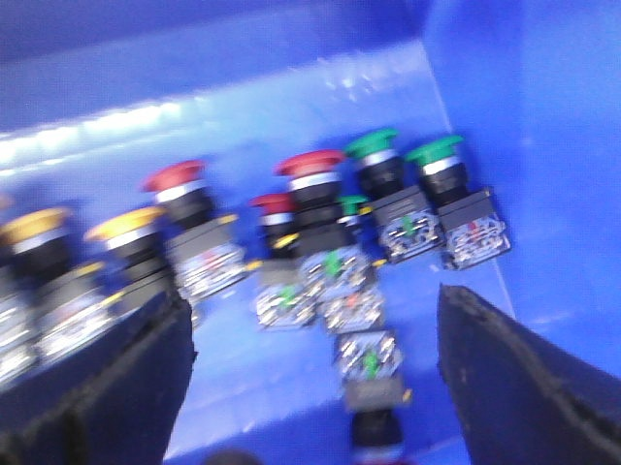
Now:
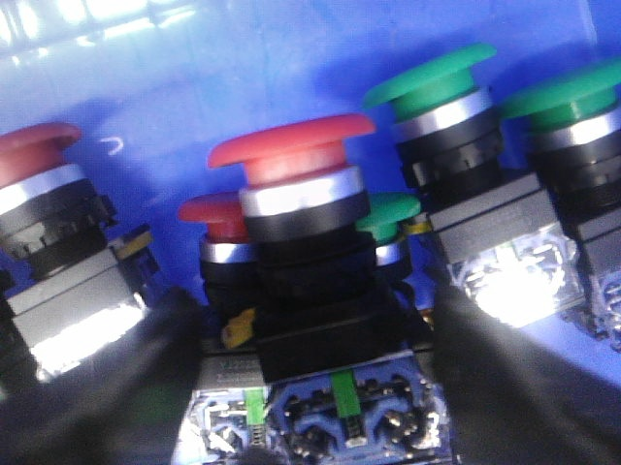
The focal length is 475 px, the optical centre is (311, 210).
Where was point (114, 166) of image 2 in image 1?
[214, 185]
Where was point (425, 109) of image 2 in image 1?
[367, 155]
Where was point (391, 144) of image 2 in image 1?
[353, 177]
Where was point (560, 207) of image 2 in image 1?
[429, 201]
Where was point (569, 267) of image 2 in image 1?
[435, 229]
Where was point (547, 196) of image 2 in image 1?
[423, 195]
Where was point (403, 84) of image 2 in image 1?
[357, 144]
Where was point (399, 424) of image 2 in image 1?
[353, 277]
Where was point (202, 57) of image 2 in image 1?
[260, 134]
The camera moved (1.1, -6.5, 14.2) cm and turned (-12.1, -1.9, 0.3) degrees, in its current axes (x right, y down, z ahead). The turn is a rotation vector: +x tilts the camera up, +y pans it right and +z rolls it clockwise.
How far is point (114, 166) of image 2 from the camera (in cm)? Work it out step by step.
Match in image 1: (214, 185)
Lens distortion: small
With the camera's turn undone = (214, 185) rotated by (12.1, 1.9, -0.3) degrees = (227, 83)
Disparity in x = 227 - 114 = 113 px
Pixels from centre = 227 - 311 = -84 px
Depth = (focal length * move right - pixels from centre * move ahead) / disparity = (475 * 1.1 - (-84) * 14.2) / 113 = (522.5 - (-1192.8)) / 113 = 1715.3 / 113 = 15.2 cm
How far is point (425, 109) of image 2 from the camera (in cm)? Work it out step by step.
Match in image 1: (367, 155)
Lens distortion: small
With the camera's turn undone = (367, 155) rotated by (12.1, 1.9, -0.3) degrees = (386, 48)
Disparity in y = 48 - 109 = -61 px
Pixels from centre = 48 - 210 = -162 px
Depth = (focal length * move down - pixels from centre * move ahead) / disparity = (475 * (-6.5) - (-162) * 14.2) / (-61) = (-3087.5 - (-2300.4)) / (-61) = -787.1 / (-61) = 12.9 cm
